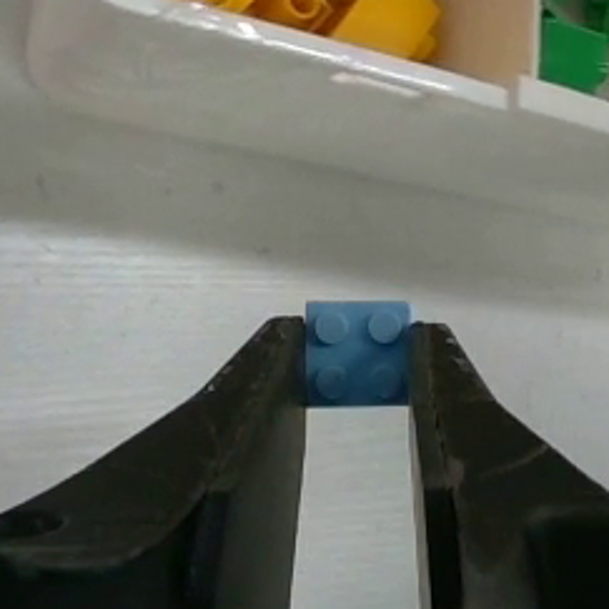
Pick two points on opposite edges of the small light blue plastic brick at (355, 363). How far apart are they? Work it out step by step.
Physical size ≈ 1.6 cm
Edges: (355, 301), (355, 404)
Size in pixels = 404 - 301 = 103 px
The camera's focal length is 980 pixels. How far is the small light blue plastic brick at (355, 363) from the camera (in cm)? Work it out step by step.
Depth = focal length * physical size / size in pixels = 980 * 1.6 / 103 = 15.2 cm
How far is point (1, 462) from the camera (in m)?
0.216
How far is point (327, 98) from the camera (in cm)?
19.2
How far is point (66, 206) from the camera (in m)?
0.230
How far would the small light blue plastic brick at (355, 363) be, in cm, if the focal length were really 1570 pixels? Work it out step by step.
Depth = focal length * physical size / size in pixels = 1570 * 1.6 / 103 = 24.4 cm
